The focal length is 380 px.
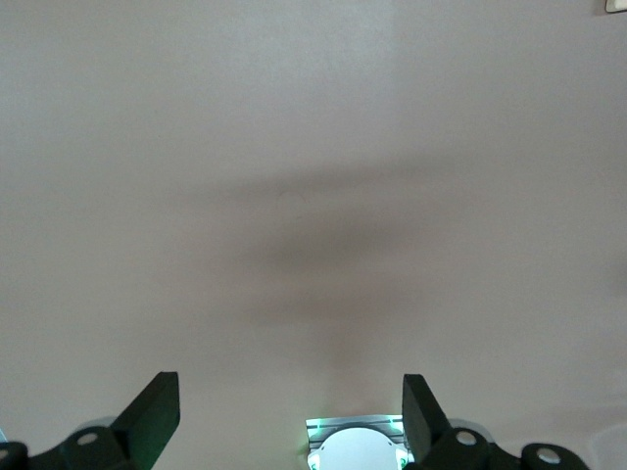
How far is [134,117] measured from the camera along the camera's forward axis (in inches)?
19.60

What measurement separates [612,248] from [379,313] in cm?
35.4

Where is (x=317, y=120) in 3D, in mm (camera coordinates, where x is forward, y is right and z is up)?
(496, 2, 155)

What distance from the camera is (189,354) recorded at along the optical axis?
2.095ft

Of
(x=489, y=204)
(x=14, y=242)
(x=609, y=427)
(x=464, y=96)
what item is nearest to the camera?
(x=464, y=96)

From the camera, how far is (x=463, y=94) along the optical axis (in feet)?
1.57

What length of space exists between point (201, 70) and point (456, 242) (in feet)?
1.38

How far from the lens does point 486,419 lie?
0.68 metres

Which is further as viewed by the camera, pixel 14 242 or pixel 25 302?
pixel 25 302

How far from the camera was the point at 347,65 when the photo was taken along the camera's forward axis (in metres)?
0.47

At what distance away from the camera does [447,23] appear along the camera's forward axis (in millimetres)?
452

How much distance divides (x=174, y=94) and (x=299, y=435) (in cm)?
61.0

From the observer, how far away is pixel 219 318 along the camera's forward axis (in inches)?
24.03

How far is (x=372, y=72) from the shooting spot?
474 millimetres

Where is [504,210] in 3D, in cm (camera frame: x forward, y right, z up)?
(53.5, 26.5, 4.1)

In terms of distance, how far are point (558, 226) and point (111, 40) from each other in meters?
0.65

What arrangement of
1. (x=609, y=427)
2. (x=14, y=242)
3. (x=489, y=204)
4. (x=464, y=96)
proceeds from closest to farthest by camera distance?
(x=464, y=96)
(x=489, y=204)
(x=14, y=242)
(x=609, y=427)

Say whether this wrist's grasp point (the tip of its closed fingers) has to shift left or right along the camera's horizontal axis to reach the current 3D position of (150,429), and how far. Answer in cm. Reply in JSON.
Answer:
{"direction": "left", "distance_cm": 4.4}

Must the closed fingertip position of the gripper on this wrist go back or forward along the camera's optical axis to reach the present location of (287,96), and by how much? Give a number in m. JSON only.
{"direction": "forward", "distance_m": 0.321}

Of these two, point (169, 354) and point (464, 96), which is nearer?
point (464, 96)

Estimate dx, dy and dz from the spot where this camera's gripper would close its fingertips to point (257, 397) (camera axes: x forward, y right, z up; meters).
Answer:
(0.505, -0.095, -0.217)

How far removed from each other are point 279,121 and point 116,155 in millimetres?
231

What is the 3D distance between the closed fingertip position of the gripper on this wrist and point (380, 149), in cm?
40.0

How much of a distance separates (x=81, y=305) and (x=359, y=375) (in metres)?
0.47

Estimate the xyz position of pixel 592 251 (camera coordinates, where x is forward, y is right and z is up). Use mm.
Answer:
(555, 406, -18)

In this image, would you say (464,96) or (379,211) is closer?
(464,96)

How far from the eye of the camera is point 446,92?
480 mm
